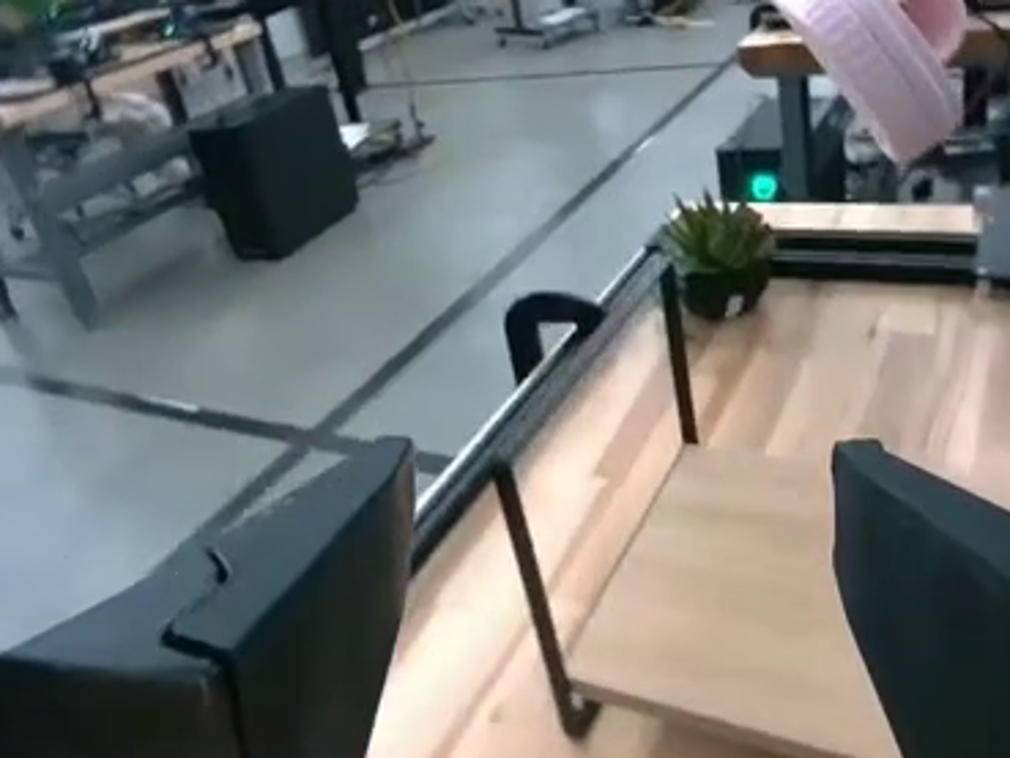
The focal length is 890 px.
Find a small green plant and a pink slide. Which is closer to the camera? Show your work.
Small green plant: at (718, 231), depth ≈ 77.9 cm
Pink slide: at (882, 45), depth ≈ 29.7 cm
Compare the depths: 29.7 < 77.9
Answer: pink slide
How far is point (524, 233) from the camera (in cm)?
357.6
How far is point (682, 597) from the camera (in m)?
0.484
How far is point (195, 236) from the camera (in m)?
4.314
